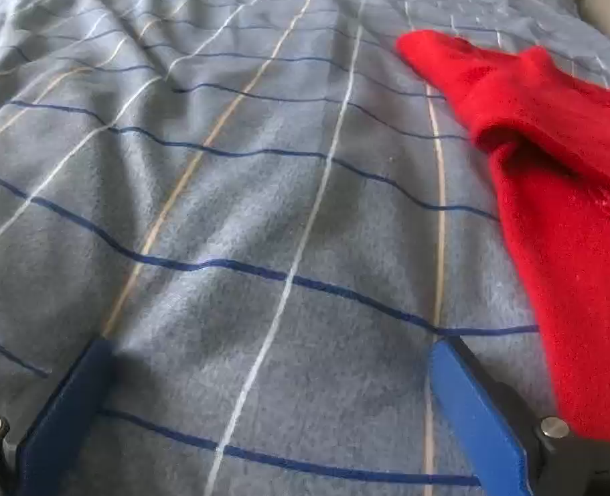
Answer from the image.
**Question:** depth of the spot at [338, 424]
Round it.
**Answer:** 8 cm

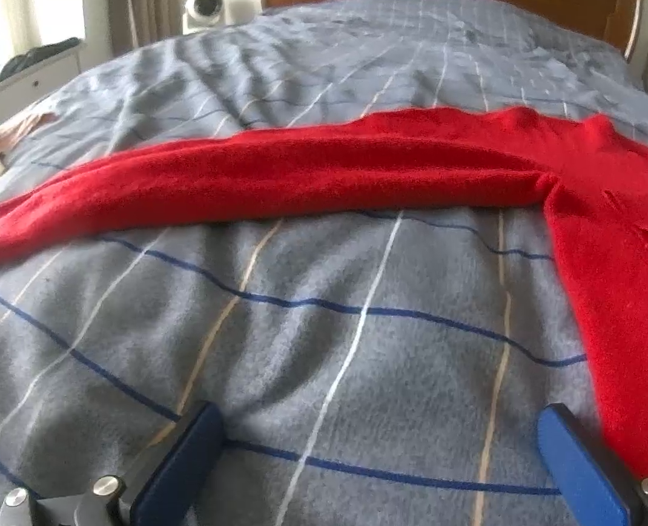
**Question:** depth of the spot at [450, 248]
Round it.
**Answer:** 13 cm

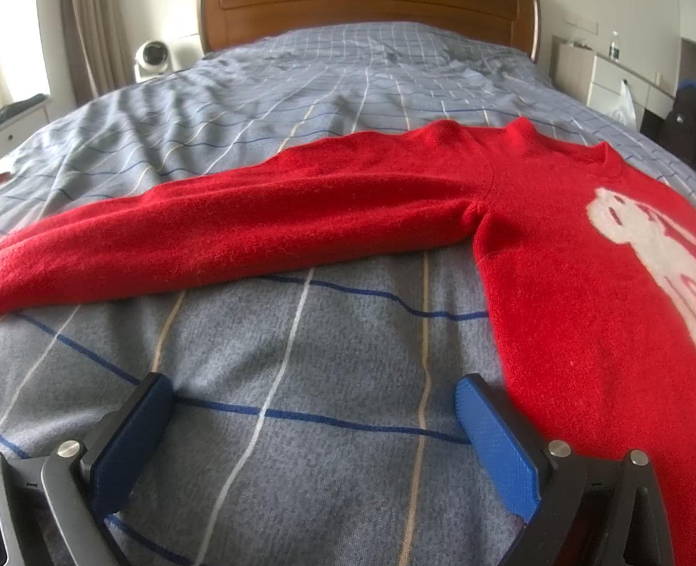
**Question:** depth of the spot at [195, 103]
Round it.
**Answer:** 36 cm

